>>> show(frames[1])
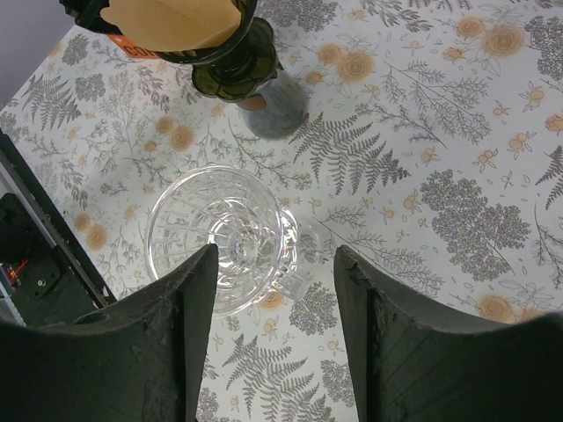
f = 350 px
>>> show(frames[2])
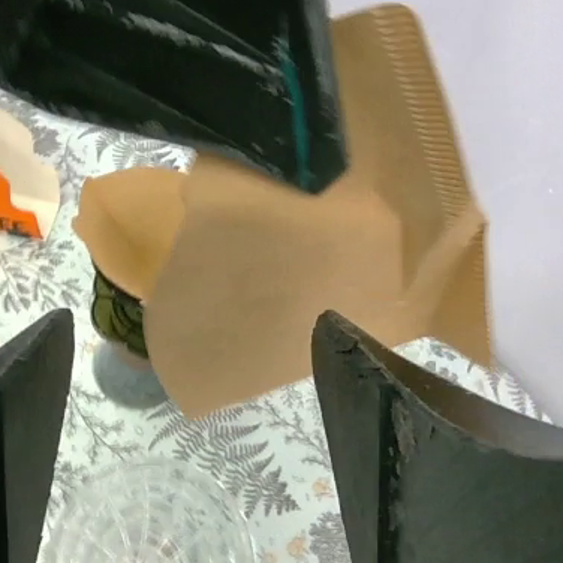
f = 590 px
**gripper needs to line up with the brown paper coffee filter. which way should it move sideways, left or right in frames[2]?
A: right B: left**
A

